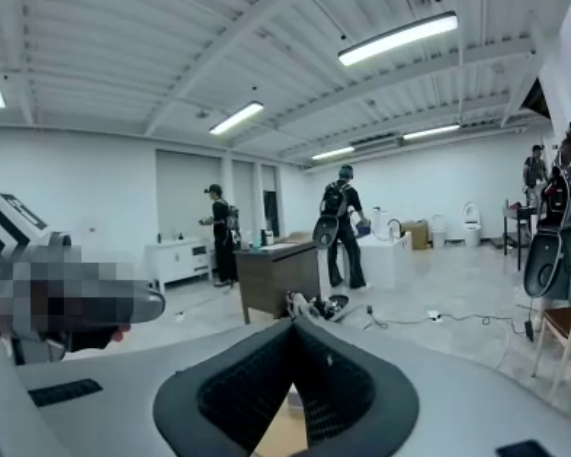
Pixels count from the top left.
Which is at a greater distance from the camera, the spot at (172, 208) or the spot at (209, 296)? Tell me briefly.
The spot at (172, 208), I'd say.
What is the distance between the camera and the spot at (406, 192)? Tell me briefly.
4.98 metres, roughly.
As seen in the photo, which lies farther from the camera: the spot at (189, 63) or the spot at (291, 171)? Answer in a sentence.
The more distant is the spot at (291, 171).
How far from the camera would you say the spot at (153, 184) is? Answer in a sentence.
The camera is 3.70 metres from the spot at (153, 184).
Could you tell me how far apart the spot at (172, 208) and the spot at (209, 296) really are? Tell me briefly.
About 2.03 metres.
I need the actual distance from the spot at (406, 192) to the spot at (243, 110), not the on-screen one. Tell me briefly.
4.30 metres
Estimate the real-world distance between the spot at (153, 184) and the spot at (291, 171). Tell me briefly.
3.30 metres or so.
Where along the depth axis is the spot at (243, 110), counting from the camera? Tell me briefly.
2.76 metres, roughly.
